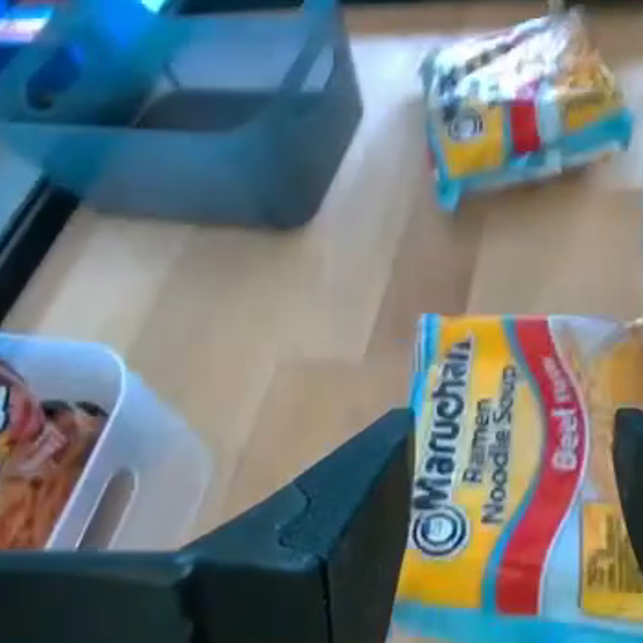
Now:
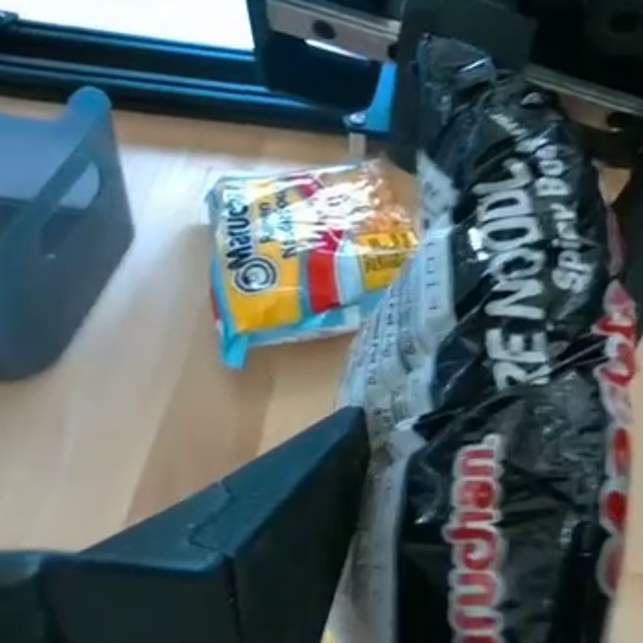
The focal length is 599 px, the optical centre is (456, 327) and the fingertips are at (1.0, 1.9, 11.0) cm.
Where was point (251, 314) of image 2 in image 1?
[463, 160]
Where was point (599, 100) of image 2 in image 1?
out of view
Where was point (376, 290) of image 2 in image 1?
[576, 129]
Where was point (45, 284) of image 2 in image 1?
[302, 148]
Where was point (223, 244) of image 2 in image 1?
[436, 103]
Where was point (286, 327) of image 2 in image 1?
[494, 171]
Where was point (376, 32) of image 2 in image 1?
out of view
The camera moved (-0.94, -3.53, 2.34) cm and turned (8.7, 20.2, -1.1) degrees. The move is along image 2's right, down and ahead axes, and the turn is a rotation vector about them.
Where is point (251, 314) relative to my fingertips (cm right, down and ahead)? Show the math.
Same point in image 1: (463, 160)
Lens distortion: small
Corrected for the turn = (463, 160) rotated by (-8.7, -20.2, 1.1) degrees = (249, 247)
Shift in y = 247 - 314 = -67 px
Pixels from centre = 247 - 327 = -80 px
Depth = (focal length * move down - pixels from centre * move ahead) / shift = (599 * (-3.53) - (-80) * 2.34) / (-67) = (-2114.47 - (-187.2)) / (-67) = -1927.27 / (-67) = 28.8 cm
Right of the camera = (x - centre x) * depth / focal length = (251 - 456) * 28.8 / 599 = -9.9 cm
Down from the camera = (y - centre y) * depth / focal length = (314 - 327) * 28.8 / 599 = -0.6 cm
Offset = (right, down, depth) - fingertips = (-9.9, -0.6, 28.8) - (1.0, 1.9, 11.0) = (-10.9, -2.5, 17.8) cm
Between the fingers? no
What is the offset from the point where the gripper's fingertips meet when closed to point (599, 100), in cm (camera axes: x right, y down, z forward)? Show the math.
Same point in image 1: out of view, so can't triangulate
Estimated depth ≈ 15.8 cm
Right of the camera = (x - centre x) * depth / focal length = (599 - 456) * 15.8 / 599 = 3.8 cm
Down from the camera = (y - centre y) * depth / focal length = (100 - 327) * 15.8 / 599 = -6.0 cm
Offset = (right, down, depth) - fingertips = (3.8, -6.0, 15.8) - (1.0, 1.9, 11.0) = (2.8, -7.9, 4.8) cm
Between the fingers? no
